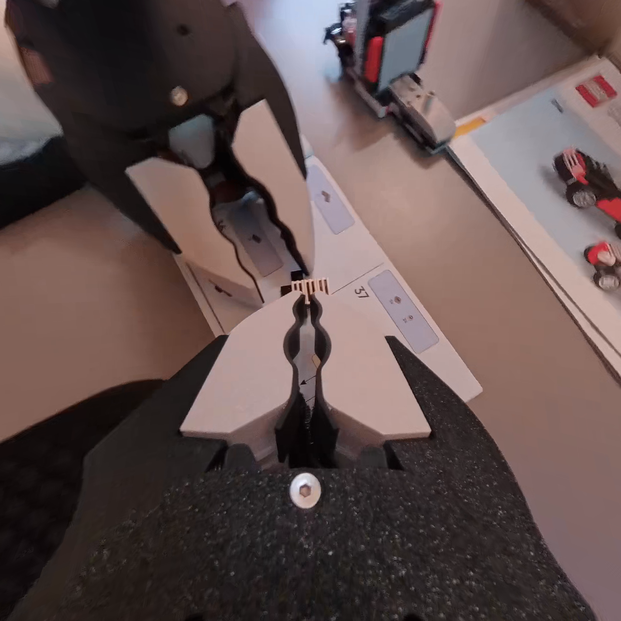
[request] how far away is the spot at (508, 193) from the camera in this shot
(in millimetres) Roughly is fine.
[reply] 173 mm
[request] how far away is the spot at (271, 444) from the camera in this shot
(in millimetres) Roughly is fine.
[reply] 74 mm
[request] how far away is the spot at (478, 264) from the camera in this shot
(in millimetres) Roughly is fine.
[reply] 168 mm
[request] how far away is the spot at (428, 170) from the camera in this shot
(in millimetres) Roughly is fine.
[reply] 185 mm
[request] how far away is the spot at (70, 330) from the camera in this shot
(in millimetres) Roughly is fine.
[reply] 185 mm
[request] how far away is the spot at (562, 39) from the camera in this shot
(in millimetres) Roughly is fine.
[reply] 196 mm
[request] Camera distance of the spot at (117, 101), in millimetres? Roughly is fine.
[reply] 102 mm
